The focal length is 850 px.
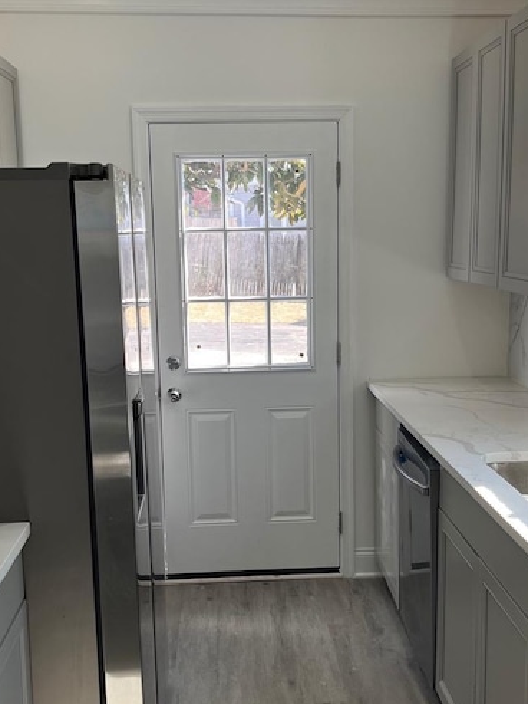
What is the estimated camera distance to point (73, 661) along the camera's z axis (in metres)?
2.13

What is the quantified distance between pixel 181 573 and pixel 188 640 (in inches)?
22.1

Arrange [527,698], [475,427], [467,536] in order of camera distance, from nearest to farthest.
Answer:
[527,698], [467,536], [475,427]

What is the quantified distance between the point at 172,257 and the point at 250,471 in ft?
3.35

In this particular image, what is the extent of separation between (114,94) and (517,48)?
1.65 metres

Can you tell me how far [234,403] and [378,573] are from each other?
1059 mm

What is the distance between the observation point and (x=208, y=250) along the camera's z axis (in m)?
3.69

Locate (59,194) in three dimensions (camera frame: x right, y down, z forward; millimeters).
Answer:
(-479, -367, 1998)

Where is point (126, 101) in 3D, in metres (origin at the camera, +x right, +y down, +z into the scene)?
(-0.58, -1.05, 3.60)

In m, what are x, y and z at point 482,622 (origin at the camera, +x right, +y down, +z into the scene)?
(0.58, 0.72, 2.21)

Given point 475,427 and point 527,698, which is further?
point 475,427

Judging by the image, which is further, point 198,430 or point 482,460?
point 198,430

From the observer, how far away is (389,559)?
3.57 m

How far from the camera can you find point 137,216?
246 centimetres

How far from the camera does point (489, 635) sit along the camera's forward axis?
7.08 ft

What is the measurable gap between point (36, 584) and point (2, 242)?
0.84 m

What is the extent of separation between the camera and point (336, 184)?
3704 millimetres

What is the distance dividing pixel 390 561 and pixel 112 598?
1.70 m

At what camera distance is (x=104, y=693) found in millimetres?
2136

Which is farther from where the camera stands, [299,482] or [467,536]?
[299,482]

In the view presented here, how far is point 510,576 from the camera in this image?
1.98 metres

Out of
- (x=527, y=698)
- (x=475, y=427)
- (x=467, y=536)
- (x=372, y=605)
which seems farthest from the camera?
(x=372, y=605)

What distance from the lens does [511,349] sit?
3.82 metres
